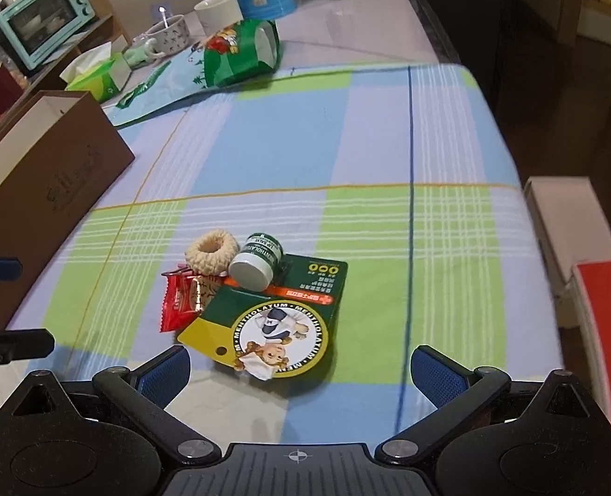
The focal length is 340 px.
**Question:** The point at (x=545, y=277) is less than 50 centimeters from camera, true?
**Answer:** Yes.

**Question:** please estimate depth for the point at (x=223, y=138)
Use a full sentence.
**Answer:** From where the picture was taken, the point at (x=223, y=138) is about 39 centimeters away.

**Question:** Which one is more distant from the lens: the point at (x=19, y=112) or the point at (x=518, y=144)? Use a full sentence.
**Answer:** When the point at (x=19, y=112) and the point at (x=518, y=144) are compared by camera distance, the farther is the point at (x=518, y=144).

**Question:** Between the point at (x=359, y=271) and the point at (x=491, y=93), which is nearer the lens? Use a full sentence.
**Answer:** Between the point at (x=359, y=271) and the point at (x=491, y=93), the nearer to the camera turns out to be the point at (x=359, y=271).

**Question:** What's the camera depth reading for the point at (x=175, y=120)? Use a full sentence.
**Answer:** The z-distance from the camera to the point at (x=175, y=120) is 44 centimeters.

